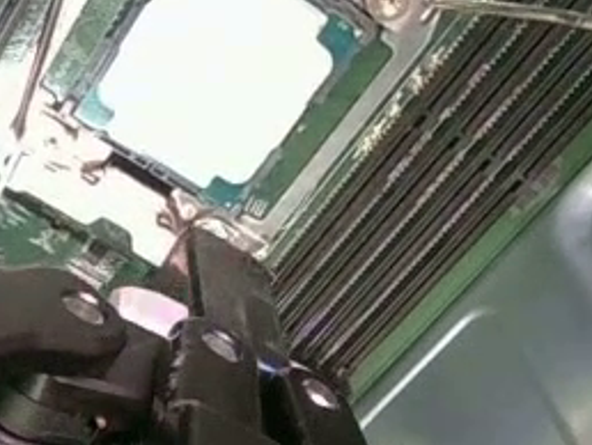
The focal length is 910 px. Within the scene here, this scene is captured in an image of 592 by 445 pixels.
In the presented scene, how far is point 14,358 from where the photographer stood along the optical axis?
0.097 metres

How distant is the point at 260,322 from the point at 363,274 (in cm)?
10.6

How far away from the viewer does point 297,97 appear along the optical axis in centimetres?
21.9

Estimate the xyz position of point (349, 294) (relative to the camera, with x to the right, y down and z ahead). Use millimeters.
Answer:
(14, 20, 250)

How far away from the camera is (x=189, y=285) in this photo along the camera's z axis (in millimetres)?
148

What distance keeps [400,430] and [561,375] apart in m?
0.054

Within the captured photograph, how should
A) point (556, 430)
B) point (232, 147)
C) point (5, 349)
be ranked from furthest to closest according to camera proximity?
point (232, 147) → point (556, 430) → point (5, 349)

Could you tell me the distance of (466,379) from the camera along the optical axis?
0.238 meters

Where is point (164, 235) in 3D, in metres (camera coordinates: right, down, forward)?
(-0.034, 0.003, 0.233)

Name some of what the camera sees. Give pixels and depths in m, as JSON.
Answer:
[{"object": "shiny cpu", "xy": [223, 72], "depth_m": 0.214}]

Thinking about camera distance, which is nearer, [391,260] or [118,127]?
[118,127]

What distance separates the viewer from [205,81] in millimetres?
214

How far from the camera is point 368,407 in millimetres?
265

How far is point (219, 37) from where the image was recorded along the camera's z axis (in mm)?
211

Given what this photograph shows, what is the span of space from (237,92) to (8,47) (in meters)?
0.055

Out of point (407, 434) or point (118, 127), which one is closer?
point (118, 127)

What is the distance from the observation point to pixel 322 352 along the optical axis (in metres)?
0.256

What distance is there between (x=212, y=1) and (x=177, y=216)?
0.179 ft
